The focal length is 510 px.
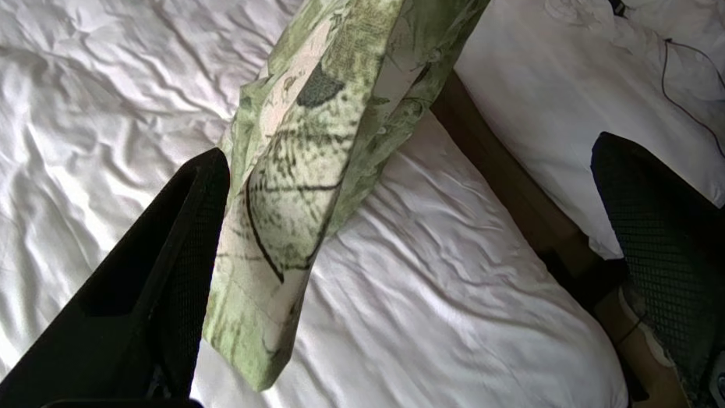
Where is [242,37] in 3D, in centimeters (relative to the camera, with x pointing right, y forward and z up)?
(-18.9, 77.8, 26.1)

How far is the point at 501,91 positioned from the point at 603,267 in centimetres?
65.7

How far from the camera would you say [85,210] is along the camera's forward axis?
22.63 inches

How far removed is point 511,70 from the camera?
4.250ft

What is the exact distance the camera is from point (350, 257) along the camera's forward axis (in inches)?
26.19

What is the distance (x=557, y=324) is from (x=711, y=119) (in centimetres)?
83.7

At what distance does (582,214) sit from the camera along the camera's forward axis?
131.4 centimetres

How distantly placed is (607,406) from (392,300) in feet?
1.208

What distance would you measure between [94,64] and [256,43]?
234mm

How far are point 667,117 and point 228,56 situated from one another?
1.018 metres

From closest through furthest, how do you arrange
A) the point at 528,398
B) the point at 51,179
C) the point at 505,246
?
the point at 51,179 → the point at 528,398 → the point at 505,246

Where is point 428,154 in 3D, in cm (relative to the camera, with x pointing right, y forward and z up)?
(10.5, 80.2, 8.0)

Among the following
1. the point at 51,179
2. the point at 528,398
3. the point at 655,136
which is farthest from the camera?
the point at 655,136

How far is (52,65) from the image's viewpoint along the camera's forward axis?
0.641 metres

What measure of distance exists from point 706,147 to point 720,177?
79 millimetres

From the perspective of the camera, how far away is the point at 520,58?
126.2 cm

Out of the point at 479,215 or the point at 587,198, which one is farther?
the point at 587,198

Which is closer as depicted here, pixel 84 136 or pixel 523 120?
pixel 84 136

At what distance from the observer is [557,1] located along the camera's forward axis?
1.234m

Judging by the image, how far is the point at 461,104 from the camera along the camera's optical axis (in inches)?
56.14

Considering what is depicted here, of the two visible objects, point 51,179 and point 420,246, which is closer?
point 51,179

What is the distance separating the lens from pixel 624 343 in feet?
5.000

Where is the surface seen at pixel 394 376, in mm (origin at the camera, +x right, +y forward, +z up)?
(38, 615, -207)
